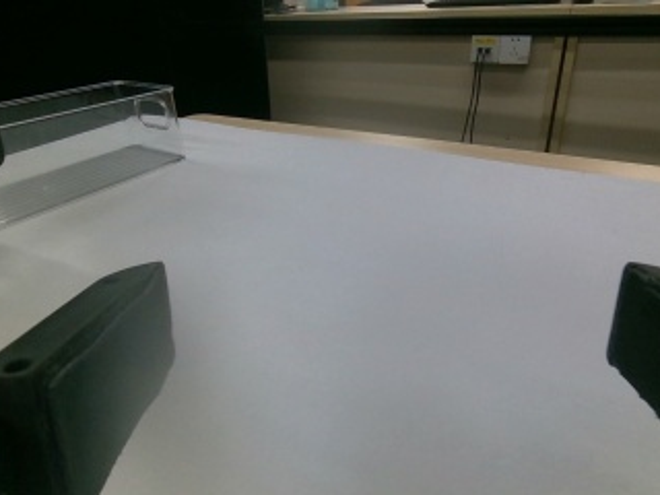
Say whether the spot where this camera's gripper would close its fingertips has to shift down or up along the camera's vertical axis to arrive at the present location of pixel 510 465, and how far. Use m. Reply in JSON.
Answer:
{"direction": "down", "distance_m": 0.070}

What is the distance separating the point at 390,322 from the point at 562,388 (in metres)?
0.082

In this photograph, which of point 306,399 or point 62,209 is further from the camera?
point 62,209

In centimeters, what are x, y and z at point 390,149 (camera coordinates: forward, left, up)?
(46.7, -6.4, 10.3)

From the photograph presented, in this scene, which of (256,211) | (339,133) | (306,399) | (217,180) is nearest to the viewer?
(306,399)

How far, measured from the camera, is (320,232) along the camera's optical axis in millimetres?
318

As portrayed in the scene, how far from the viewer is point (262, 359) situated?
0.211 m

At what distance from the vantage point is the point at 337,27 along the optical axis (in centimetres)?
156.0

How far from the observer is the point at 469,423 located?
17.1 cm

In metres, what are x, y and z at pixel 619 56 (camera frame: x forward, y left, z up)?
(1.237, -0.828, 0.546)

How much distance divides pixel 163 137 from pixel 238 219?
0.550ft

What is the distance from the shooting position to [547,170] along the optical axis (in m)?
0.393

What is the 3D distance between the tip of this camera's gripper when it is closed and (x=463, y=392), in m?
0.100

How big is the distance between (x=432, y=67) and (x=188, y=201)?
4.291 ft

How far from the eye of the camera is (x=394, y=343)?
214 mm

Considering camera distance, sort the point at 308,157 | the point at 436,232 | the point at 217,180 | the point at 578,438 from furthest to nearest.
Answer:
the point at 308,157, the point at 217,180, the point at 436,232, the point at 578,438

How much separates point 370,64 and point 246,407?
1.559m

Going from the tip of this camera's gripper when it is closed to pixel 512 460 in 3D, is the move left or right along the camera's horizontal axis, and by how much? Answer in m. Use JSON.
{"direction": "right", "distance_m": 0.051}

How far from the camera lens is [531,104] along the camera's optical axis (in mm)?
1388

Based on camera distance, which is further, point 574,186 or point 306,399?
point 574,186

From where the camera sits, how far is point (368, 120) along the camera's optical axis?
166.8cm

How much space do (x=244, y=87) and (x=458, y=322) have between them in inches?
52.82

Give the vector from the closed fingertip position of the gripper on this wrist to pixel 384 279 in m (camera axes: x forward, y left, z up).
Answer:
(0.150, -0.019, -0.012)

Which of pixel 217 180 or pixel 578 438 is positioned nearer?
pixel 578 438

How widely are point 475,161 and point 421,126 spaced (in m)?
1.226

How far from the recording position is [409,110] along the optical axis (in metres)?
1.574

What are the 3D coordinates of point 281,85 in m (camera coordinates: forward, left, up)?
(1.768, 0.189, 0.637)
